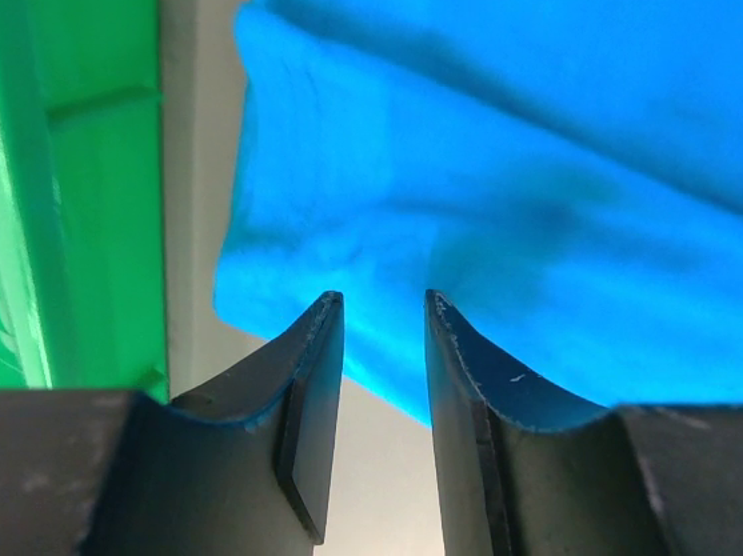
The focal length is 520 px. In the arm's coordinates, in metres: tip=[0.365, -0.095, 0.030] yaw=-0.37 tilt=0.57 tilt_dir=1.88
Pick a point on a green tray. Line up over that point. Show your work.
Green tray: pixel (56, 292)
Where the gripper would land: (393, 289)
Error right in the image ≈ -0.081 m
Error up in the image ≈ 0.007 m
Image right, in the arm's axes = (cos(yaw), sin(yaw)) = (cos(-0.37), sin(-0.37)) = (0.932, -0.362)
Image up, in the arm's axes = (-sin(yaw), cos(yaw)) = (0.362, 0.932)
Move = error right * image right + error up * image up = -0.081 * (0.932, -0.362) + 0.007 * (0.362, 0.932) = (-0.073, 0.036) m
Target = tip + move = (0.365, -0.095) + (-0.073, 0.036) = (0.292, -0.059) m
Length of the move = sqrt((-0.073)^2 + 0.036^2) = 0.081 m
Lined up already (within 0.02 m)? 0.081 >= 0.02, so no
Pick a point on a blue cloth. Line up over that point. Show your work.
Blue cloth: pixel (524, 116)
Where the gripper would land: (393, 289)
Error right in the image ≈ 0.033 m
Error up in the image ≈ 0.054 m
Image right, in the arm's axes = (cos(yaw), sin(yaw)) = (cos(-0.37), sin(-0.37)) = (0.932, -0.362)
Image up, in the arm's axes = (-sin(yaw), cos(yaw)) = (0.362, 0.932)
Move = error right * image right + error up * image up = 0.033 * (0.932, -0.362) + 0.054 * (0.362, 0.932) = (0.050, 0.038) m
Target = tip + move = (0.365, -0.095) + (0.050, 0.038) = (0.415, -0.057) m
Length of the move = sqrt(0.050^2 + 0.038^2) = 0.063 m
Lined up already (within 0.02 m)? 0.063 >= 0.02, so no
